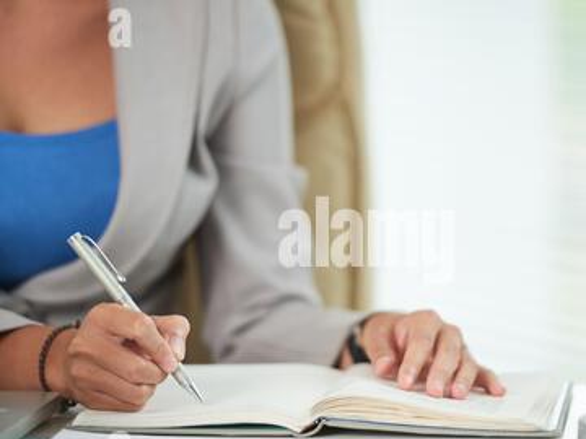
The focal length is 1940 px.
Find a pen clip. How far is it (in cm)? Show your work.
Position in the image: (103, 257)
Opposite edges: (83, 234), (124, 282)
Size in the image = sqrt((124 - 83)^2 + (282 - 234)^2) = 63 px
Actual size: about 4.5 cm
Distance = focal length * actual size / size in the image = 1940 * 4.5 / 63 = 138.6 cm
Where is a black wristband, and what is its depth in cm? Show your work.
Position in the image: (48, 350)
Opposite edges: (41, 387), (62, 325)
Size in the image = sqrt((62 - 41)^2 + (387 - 325)^2) = 65 px
Actual size: about 5.1 cm
Distance = focal length * actual size / size in the image = 1940 * 5.1 / 65 = 152.2 cm
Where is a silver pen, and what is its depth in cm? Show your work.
Position in the image: (119, 291)
Opposite edges: (75, 233), (202, 402)
Size in the image = sqrt((202 - 75)^2 + (402 - 233)^2) = 211 px
Actual size: about 15.1 cm
Distance = focal length * actual size / size in the image = 1940 * 15.1 / 211 = 138.8 cm
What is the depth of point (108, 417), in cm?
137.8
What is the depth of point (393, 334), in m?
1.584
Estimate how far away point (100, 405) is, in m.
1.408
